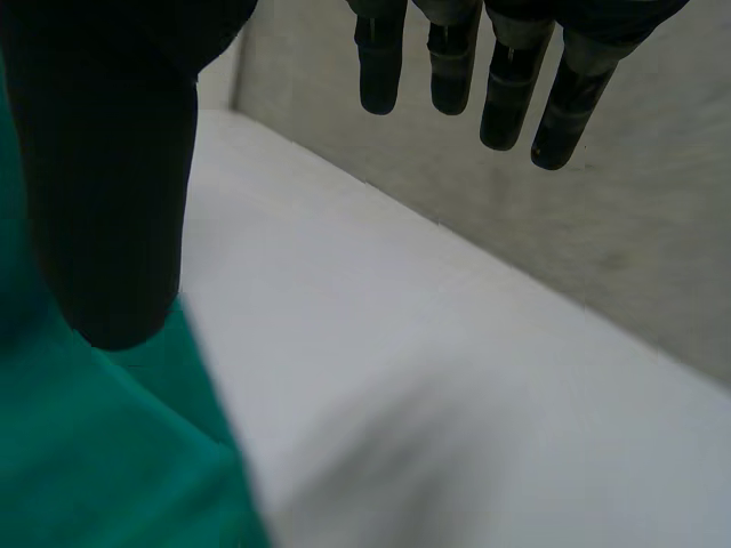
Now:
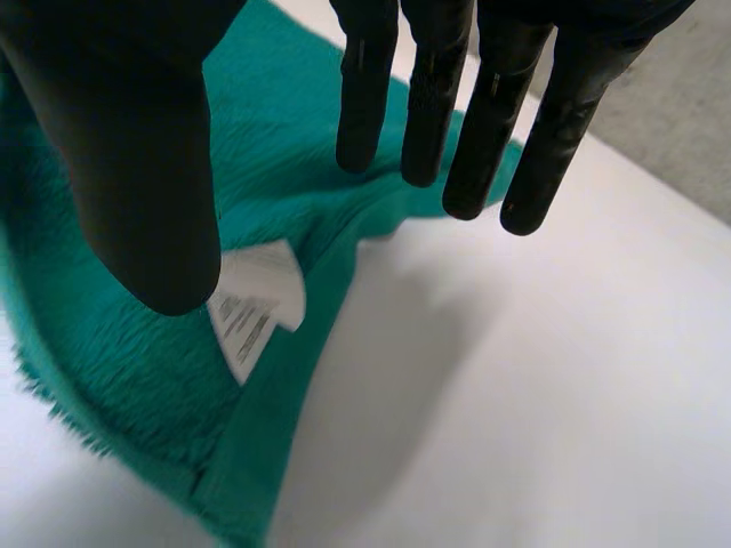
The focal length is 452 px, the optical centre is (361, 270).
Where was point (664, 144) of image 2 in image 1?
[659, 320]
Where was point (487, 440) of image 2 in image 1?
out of view
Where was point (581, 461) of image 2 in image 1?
out of view
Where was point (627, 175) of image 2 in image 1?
[630, 354]
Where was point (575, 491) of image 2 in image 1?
out of view
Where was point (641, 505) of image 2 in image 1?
out of view
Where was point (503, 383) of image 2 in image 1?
out of view
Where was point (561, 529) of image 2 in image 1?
out of view
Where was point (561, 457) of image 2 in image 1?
out of view
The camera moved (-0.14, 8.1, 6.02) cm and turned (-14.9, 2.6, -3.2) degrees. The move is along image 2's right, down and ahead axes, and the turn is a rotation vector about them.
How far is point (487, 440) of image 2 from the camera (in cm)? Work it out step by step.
In image 1: out of view, so can't triangulate
Depth by eye ≈ 16.5 cm
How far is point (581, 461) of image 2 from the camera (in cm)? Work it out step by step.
In image 1: out of view, so can't triangulate
Depth by eye ≈ 17.5 cm
